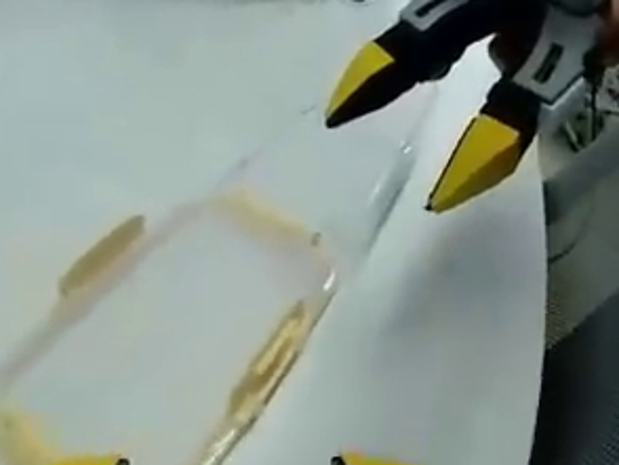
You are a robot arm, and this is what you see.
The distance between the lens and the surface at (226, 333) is 215 millimeters.
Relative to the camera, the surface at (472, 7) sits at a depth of 208 millimeters.
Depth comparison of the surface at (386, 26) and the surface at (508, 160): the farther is the surface at (386, 26).
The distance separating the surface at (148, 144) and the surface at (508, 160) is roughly 258 millimeters.
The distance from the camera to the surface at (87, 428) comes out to 160 millimeters.
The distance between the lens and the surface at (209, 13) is 620 millimeters.
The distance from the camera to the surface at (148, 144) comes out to 324 millimeters.
